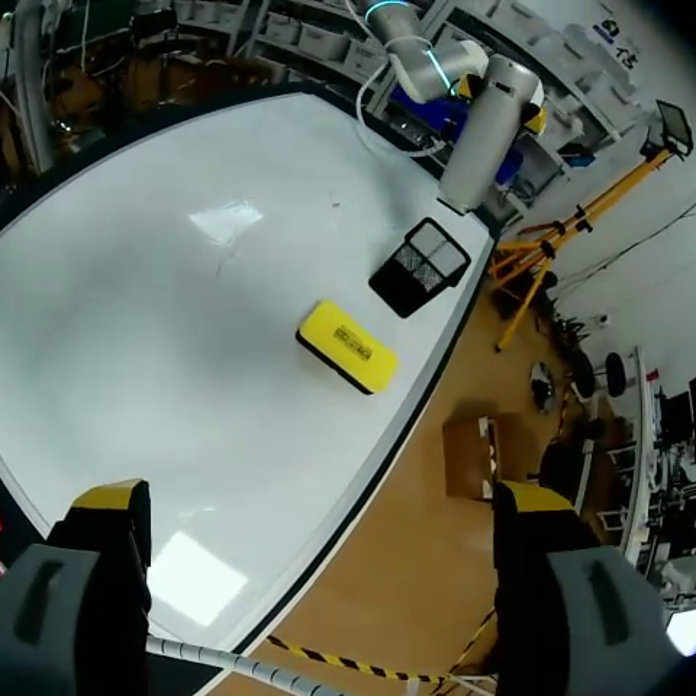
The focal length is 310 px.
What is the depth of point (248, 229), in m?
0.357
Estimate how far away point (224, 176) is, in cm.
37.5
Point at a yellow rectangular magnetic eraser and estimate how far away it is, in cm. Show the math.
Position in the image: (329, 332)
Endpoints: (309, 316), (388, 382)
Size in the image = sqrt((388 - 309)^2 + (382 - 316)^2) = 103 px
Real size ≈ 11.0 cm
Distance from the camera = focal length * real size / size in the image = 310 * 11.0 / 103 = 33.1 cm
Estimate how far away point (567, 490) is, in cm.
100.6
